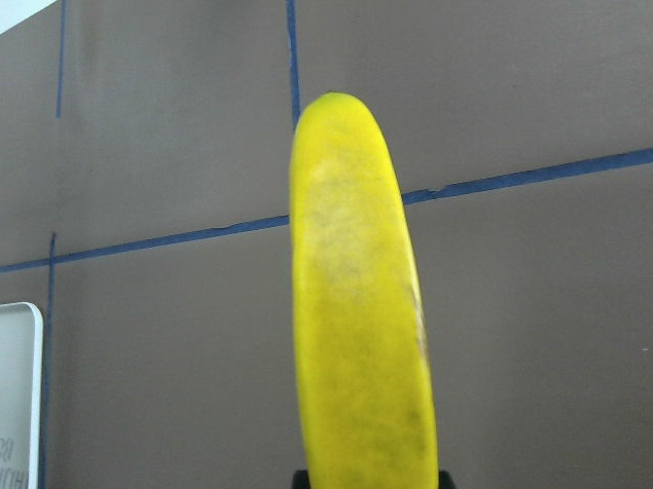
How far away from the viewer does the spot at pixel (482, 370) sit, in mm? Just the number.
358

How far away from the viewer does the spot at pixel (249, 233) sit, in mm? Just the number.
483

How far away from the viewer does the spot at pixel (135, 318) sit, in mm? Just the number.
549

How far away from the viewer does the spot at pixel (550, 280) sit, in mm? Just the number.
343

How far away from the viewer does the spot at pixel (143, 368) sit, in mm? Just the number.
532

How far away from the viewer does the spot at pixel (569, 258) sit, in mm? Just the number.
339

